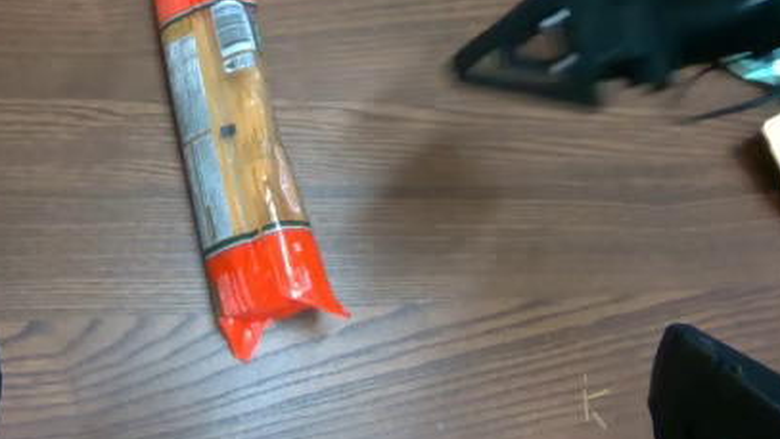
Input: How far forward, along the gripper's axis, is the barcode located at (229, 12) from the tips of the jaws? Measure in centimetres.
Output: approximately 37.9 cm
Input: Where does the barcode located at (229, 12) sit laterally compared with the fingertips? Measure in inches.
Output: left by 2.5 in
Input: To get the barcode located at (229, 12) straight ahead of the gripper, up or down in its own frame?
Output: down
